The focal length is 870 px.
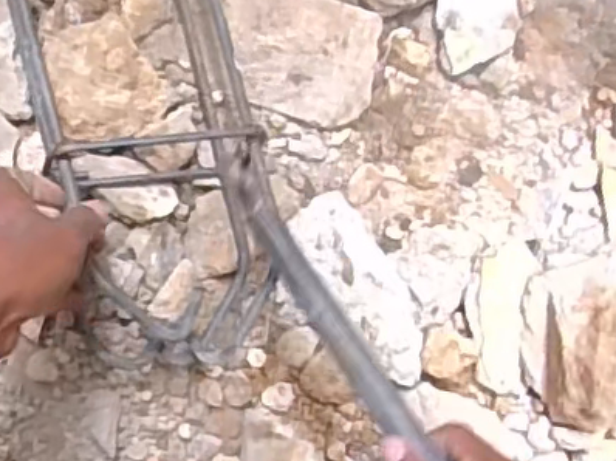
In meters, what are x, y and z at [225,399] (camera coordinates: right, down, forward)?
(-0.064, 0.132, 0.667)

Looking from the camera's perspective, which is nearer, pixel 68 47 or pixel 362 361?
pixel 362 361

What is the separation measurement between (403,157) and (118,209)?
0.221 metres

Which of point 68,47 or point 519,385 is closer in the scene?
point 68,47

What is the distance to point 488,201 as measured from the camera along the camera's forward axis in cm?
70.2

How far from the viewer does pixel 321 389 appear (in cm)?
68.4

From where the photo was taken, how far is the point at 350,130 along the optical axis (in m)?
0.671

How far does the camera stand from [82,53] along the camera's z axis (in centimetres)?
62.8

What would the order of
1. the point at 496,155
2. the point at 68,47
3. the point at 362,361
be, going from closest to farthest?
the point at 362,361 < the point at 68,47 < the point at 496,155

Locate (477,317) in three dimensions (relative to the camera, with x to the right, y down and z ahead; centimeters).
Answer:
(13.0, 6.8, 68.8)

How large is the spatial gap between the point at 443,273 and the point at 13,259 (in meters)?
0.362

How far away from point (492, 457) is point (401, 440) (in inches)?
1.99

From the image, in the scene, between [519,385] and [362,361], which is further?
[519,385]

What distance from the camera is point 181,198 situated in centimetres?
64.5

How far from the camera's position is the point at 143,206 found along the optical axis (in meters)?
0.622

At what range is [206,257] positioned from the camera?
642 mm

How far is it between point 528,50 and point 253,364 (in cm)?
31.5

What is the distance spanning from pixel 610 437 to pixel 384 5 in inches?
14.80

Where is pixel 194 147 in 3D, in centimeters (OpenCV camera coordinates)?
(-8.4, -6.1, 64.1)

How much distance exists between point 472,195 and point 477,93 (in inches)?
3.17

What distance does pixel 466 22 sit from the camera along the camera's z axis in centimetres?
66.4

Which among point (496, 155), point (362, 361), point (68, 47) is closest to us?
point (362, 361)

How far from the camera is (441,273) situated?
682 mm
